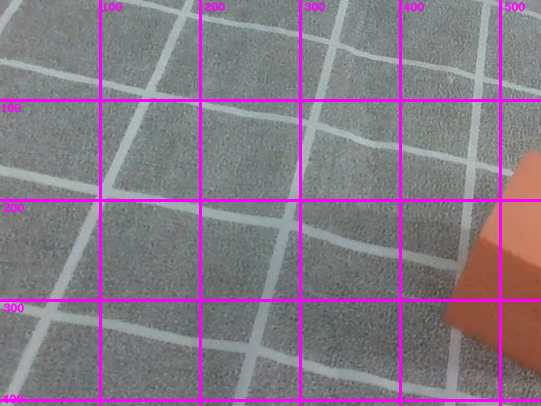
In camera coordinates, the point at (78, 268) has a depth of 25 cm.
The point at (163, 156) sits 28 cm from the camera.
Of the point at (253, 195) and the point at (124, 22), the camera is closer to the point at (253, 195).
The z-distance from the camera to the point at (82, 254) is 25 cm.
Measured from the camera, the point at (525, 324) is 23 cm away.
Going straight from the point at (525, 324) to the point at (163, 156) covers 11 cm.
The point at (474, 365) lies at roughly 24 cm from the camera.
